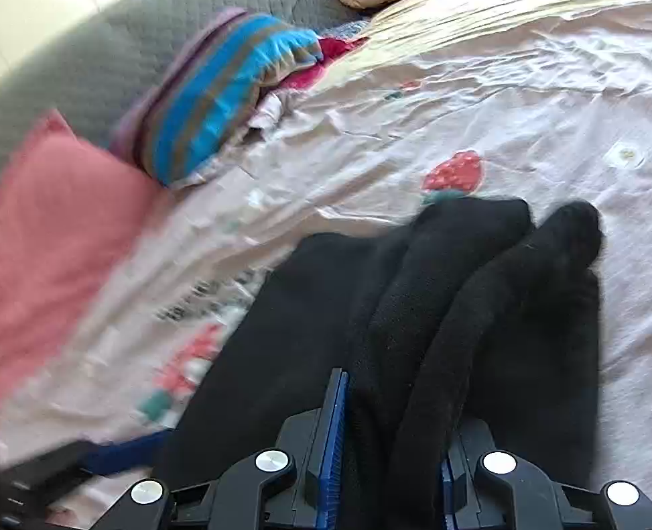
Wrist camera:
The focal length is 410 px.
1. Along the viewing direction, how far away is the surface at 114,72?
Its depth is about 964 millimetres.
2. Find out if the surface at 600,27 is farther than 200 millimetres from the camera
yes
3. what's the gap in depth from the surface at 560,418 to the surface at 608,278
Depth difference is 54 millimetres.
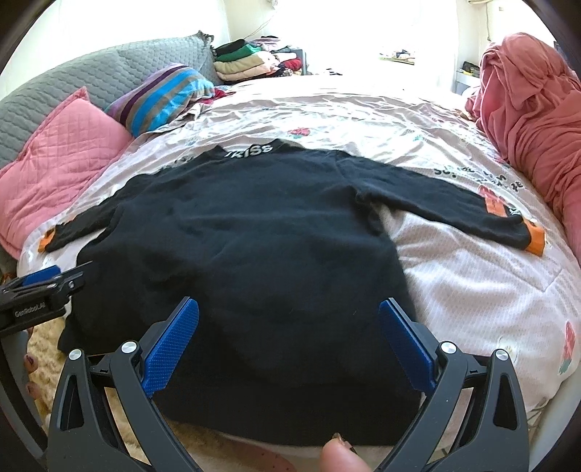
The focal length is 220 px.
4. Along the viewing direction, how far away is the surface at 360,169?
Its depth is about 334 millimetres.
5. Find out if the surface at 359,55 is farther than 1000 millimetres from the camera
yes
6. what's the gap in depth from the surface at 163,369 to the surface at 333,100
Depth difference is 611 millimetres.
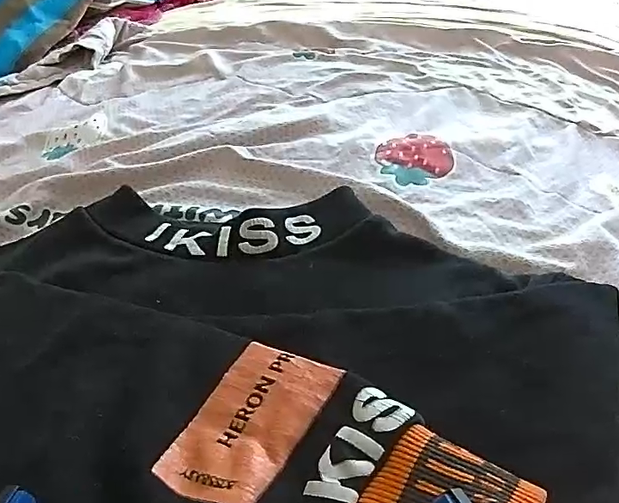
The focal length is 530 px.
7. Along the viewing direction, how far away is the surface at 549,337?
Its depth is about 203 millimetres.
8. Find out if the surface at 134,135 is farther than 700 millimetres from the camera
no
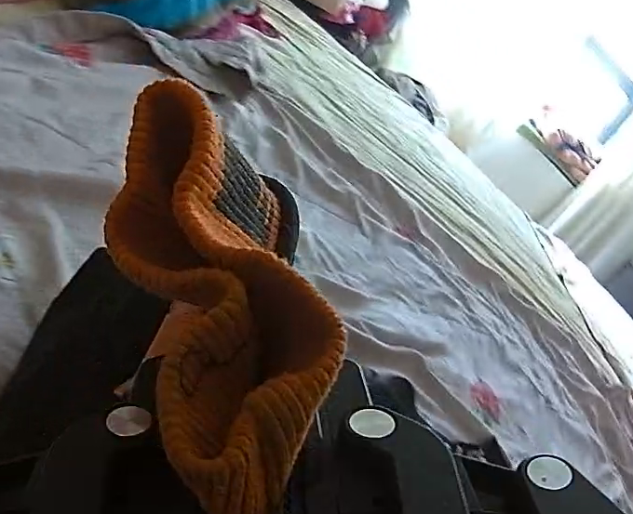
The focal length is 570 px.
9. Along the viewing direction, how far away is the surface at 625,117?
Its depth is about 3136 millimetres.
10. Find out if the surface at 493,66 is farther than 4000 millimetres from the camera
no
